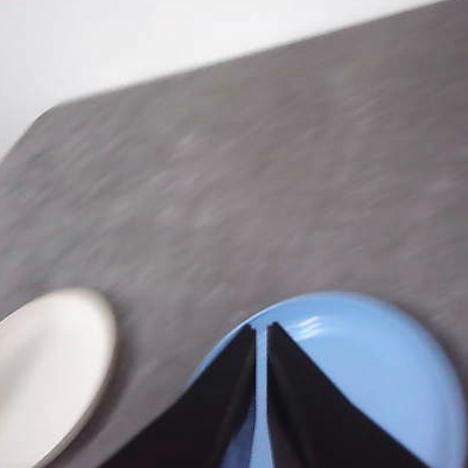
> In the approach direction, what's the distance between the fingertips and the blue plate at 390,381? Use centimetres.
~19.0 centimetres
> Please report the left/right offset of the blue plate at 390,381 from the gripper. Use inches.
right 3.5 inches
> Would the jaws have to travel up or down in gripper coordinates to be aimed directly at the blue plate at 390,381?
down
